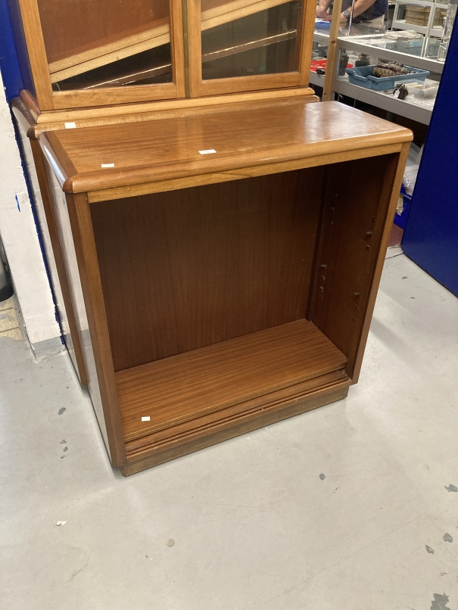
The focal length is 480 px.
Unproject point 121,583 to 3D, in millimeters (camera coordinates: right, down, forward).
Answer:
(-263, 682, 1171)

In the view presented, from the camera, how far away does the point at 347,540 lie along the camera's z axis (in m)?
1.27

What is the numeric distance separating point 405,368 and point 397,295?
49 cm

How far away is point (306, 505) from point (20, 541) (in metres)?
0.77

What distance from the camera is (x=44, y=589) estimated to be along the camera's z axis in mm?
1157

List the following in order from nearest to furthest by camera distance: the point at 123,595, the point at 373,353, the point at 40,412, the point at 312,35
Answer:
1. the point at 123,595
2. the point at 312,35
3. the point at 40,412
4. the point at 373,353

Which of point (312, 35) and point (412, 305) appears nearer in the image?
point (312, 35)

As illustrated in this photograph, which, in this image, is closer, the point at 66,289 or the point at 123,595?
the point at 123,595

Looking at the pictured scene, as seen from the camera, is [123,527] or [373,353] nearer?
[123,527]

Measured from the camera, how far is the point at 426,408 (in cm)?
167

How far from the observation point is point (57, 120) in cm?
116

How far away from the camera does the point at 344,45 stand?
275 centimetres

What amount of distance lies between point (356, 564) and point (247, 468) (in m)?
0.39

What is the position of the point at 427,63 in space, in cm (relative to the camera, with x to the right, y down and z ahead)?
(91, -111, 220)

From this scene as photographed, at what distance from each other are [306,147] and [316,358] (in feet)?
2.60

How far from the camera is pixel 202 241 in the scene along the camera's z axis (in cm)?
151

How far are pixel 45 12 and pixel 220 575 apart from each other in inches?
54.5

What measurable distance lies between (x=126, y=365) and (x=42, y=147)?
30.5 inches

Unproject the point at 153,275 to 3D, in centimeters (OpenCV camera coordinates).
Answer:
(-24, -9, 149)

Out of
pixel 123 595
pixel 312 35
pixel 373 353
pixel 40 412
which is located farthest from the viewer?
pixel 373 353

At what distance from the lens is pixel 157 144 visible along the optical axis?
1093 millimetres

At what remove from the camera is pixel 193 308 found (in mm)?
1638

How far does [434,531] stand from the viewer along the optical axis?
129 centimetres
